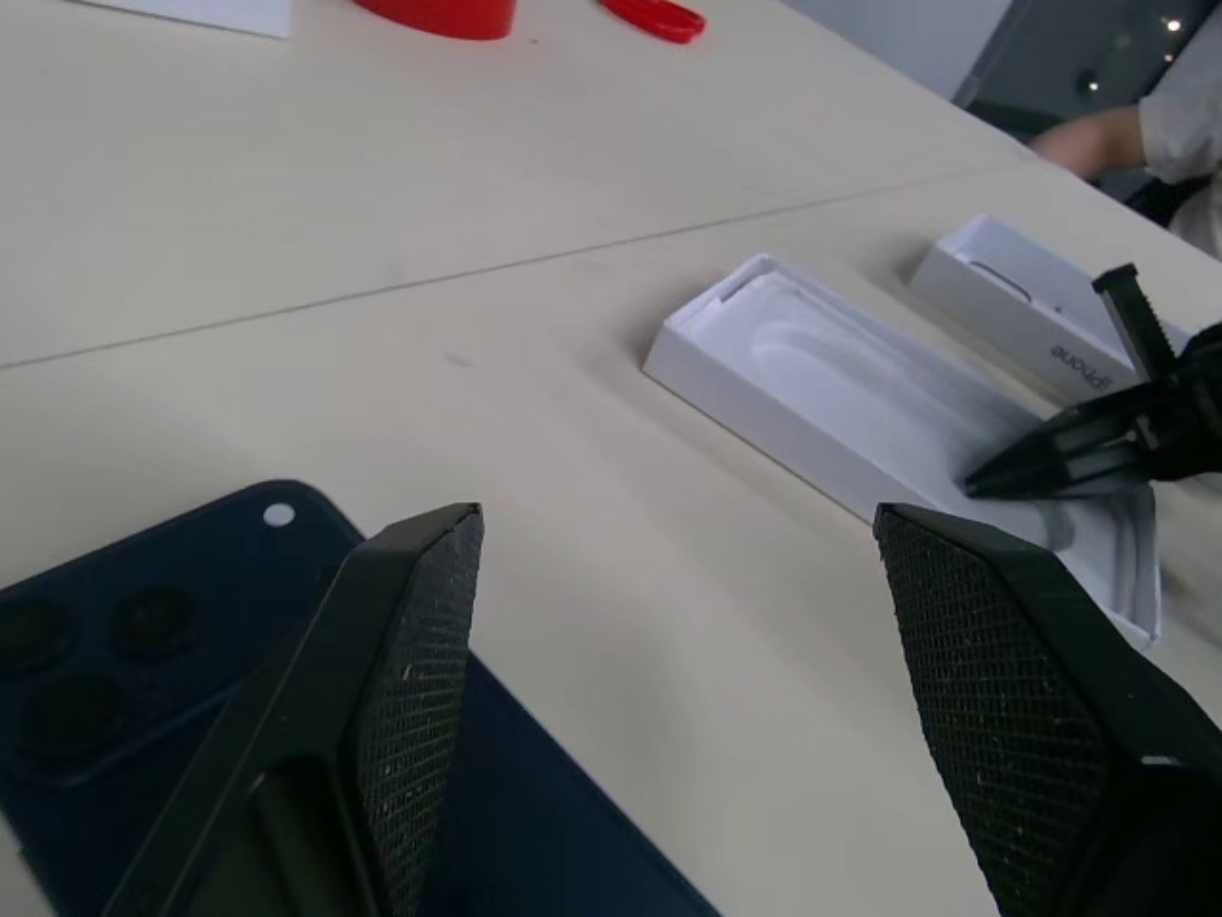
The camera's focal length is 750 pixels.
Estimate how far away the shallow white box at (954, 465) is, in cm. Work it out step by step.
Physical span ≈ 19.5 cm
Edges: (681, 309), (1158, 583)
Apparent span = √((1158 - 681)² + (583 - 309)²) = 550 px
Depth = focal length · physical span / apparent span = 750 · 19.5 / 550 = 26.6 cm
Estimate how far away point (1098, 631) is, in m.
0.066
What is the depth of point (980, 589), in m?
0.076
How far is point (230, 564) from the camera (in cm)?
14.9
